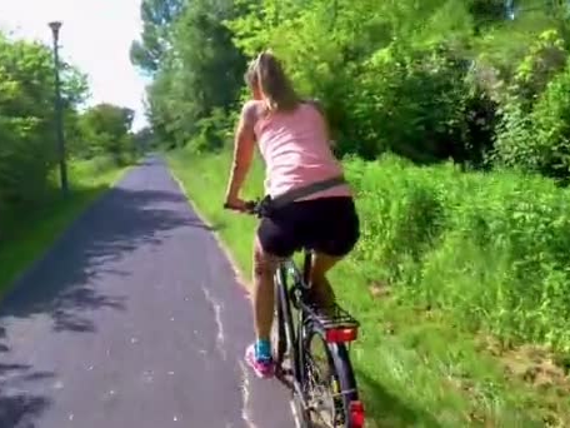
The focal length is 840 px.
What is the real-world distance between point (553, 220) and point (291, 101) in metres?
2.43

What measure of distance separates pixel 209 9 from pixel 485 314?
35.1 meters

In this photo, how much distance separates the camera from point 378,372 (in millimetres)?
5798

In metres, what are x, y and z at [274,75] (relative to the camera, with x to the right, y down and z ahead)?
(-0.06, -0.75, 4.54)

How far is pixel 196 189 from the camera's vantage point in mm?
27566

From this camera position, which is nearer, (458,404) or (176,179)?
(458,404)

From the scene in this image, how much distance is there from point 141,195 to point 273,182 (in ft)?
78.1

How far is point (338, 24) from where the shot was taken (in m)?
15.9

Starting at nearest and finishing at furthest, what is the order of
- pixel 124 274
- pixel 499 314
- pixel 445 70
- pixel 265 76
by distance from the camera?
pixel 265 76 → pixel 499 314 → pixel 124 274 → pixel 445 70

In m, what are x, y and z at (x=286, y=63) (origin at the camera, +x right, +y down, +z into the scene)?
(0.03, -2.75, 15.27)

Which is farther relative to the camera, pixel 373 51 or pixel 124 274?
pixel 373 51

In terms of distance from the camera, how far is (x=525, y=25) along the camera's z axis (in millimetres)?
13347

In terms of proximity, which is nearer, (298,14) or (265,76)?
(265,76)

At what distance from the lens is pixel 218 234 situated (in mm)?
15082

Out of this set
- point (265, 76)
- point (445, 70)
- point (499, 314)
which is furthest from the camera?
point (445, 70)

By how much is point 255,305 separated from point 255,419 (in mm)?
797

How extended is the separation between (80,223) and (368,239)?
10.7 metres

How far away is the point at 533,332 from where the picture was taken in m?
6.10

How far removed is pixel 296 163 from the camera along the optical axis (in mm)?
4517

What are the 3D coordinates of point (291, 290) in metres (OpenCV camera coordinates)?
(0.04, 0.46, 5.04)

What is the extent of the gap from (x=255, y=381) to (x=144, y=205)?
17.6m

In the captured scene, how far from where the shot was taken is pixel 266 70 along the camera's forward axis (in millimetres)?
4531

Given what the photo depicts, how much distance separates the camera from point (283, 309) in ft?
16.5
